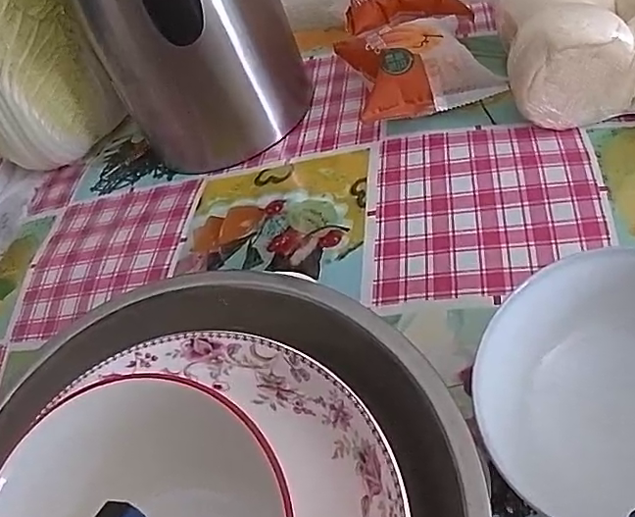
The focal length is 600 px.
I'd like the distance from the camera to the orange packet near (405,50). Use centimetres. Roughly 35.7 cm
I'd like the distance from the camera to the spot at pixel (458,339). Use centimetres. Roughly 27.0 cm
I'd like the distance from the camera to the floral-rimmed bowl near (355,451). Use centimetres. Roughly 20.4 cm
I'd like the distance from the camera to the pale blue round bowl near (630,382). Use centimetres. Roughly 20.5 cm
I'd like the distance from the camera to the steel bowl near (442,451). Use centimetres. Roughly 18.1 cm
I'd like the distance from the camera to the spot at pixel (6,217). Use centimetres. Roughly 47.2 cm
